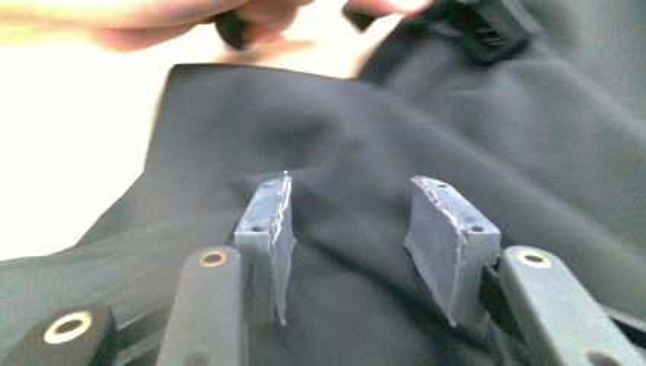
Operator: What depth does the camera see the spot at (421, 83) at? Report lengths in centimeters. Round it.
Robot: 19 cm
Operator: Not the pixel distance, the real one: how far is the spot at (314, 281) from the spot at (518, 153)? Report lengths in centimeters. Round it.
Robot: 12 cm
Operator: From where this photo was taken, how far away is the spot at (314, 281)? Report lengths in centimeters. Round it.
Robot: 14 cm
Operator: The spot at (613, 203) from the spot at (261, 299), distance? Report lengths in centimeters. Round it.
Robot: 17 cm
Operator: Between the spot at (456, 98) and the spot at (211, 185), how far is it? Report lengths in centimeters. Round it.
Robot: 15 cm
